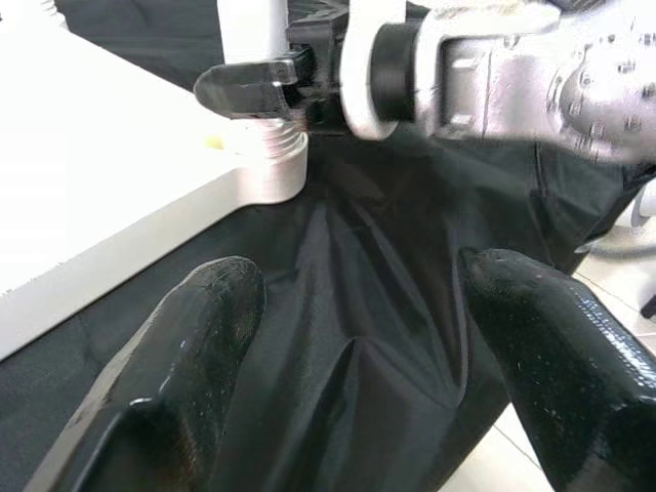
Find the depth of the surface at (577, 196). 26.7 cm
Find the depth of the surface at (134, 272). 20.6 cm
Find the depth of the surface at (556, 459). 6.6 cm
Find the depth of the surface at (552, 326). 6.7 cm
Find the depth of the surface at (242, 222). 23.7 cm
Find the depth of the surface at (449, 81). 15.9 cm
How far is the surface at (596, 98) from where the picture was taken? 13.7 cm
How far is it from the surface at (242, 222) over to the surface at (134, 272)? 6.2 cm
